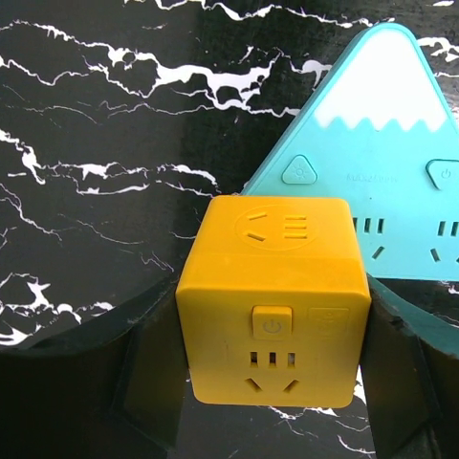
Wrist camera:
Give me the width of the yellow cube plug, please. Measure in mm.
58
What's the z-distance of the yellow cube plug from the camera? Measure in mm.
110
